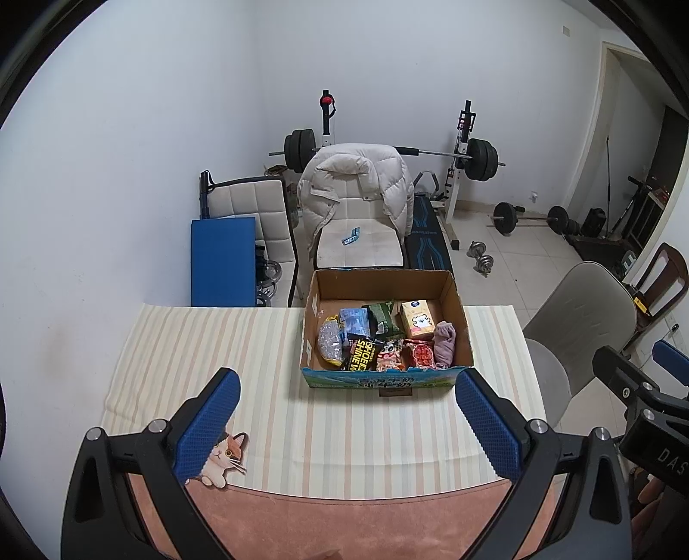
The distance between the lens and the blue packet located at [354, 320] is 23.6 inches.
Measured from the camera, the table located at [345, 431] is 19.0 inches away.
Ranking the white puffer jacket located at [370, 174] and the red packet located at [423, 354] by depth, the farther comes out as the white puffer jacket.
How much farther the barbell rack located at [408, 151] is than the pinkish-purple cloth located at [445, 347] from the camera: 40.8 inches.
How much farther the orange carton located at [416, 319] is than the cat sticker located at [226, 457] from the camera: 6.2 inches.
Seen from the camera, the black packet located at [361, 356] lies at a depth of 21.3 inches.
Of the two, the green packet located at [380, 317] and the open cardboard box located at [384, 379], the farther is the green packet.
